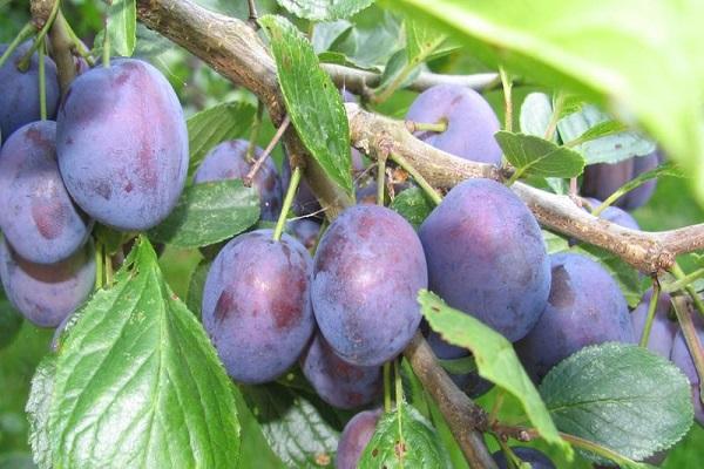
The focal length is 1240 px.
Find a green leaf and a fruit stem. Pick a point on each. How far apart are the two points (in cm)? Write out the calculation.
Green leaf: at (311, 100), depth ≈ 29.2 cm
Fruit stem: at (42, 83), depth ≈ 32.3 cm
Gap across the image ≈ 7.1 cm
Depth gap = 32.3 − 29.2 = 3.1 cm
Straight-line distance = √(gap across the image² + depth gap²) = √(7.1² + 3.1²) = 7.7 cm
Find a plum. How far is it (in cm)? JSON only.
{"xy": [122, 144], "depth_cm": 29.8}
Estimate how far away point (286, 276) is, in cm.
30.0
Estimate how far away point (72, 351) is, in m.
0.29
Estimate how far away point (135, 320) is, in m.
0.31
